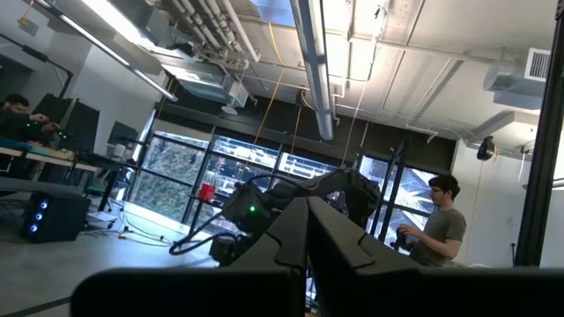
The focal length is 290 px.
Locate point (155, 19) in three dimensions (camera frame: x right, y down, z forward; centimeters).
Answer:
(-151.3, -167.1, 333.6)

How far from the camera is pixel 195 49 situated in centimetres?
392.8

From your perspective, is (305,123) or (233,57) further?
(305,123)

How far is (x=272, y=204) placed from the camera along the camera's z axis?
0.530 metres

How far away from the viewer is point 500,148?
4263 millimetres

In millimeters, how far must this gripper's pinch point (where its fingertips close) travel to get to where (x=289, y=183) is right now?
465

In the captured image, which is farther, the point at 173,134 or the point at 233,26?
the point at 173,134

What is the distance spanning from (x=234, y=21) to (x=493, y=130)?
362.1 cm

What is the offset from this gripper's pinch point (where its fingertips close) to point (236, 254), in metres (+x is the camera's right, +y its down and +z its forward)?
(-0.089, 0.137, 0.365)

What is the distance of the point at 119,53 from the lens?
410.5 cm

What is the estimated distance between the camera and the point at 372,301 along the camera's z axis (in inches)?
2.00

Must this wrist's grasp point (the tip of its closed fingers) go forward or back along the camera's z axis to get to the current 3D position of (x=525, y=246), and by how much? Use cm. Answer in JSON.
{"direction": "forward", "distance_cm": 53.5}

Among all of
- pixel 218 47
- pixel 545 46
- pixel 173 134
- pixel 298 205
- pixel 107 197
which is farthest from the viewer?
pixel 173 134

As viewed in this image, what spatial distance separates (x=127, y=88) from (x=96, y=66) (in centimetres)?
59.2

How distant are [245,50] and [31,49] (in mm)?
2647

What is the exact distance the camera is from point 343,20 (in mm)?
2988

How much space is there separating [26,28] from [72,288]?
330.7 centimetres

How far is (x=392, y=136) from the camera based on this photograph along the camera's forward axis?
4744 millimetres

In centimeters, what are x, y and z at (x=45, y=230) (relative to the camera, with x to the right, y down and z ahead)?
(-246.6, 71.2, 291.9)

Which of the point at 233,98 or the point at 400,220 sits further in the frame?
the point at 233,98

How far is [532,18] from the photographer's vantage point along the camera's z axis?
2.375m

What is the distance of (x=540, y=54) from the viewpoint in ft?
8.477

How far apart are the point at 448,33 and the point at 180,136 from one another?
4.489 meters

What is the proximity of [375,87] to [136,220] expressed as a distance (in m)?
4.337

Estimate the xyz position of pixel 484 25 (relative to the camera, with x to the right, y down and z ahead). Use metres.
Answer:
(1.822, -1.242, 2.567)

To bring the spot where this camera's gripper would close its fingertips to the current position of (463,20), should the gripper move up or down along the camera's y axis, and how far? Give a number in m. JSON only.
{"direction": "up", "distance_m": 1.310}

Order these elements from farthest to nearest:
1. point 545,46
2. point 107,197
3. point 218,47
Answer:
point 107,197
point 218,47
point 545,46
